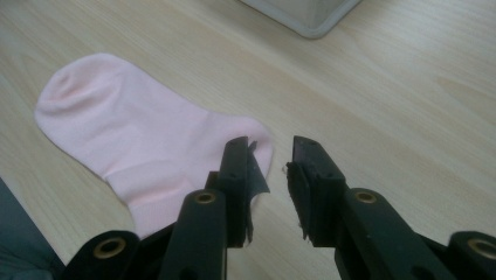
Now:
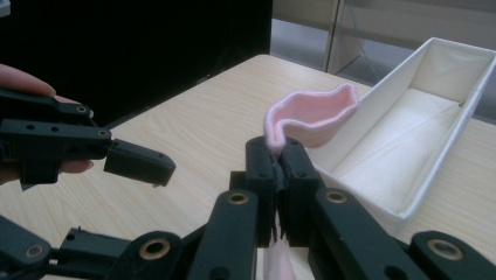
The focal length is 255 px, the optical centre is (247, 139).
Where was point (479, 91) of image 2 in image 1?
out of view
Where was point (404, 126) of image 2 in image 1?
out of view
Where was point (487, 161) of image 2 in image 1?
out of view
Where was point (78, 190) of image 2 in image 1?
out of view
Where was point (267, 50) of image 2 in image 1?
out of view
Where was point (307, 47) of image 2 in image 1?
out of view
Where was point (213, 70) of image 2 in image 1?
out of view
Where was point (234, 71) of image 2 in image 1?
out of view
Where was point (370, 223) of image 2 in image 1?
on the gripper
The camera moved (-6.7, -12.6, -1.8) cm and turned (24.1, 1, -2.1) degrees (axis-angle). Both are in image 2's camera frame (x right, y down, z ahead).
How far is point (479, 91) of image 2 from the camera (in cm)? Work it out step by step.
Match in image 1: out of view, so can't triangulate
Depth by eye ≈ 30.9 cm
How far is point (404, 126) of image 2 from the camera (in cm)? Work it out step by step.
Match in image 1: out of view, so can't triangulate
Depth by eye ≈ 39.8 cm
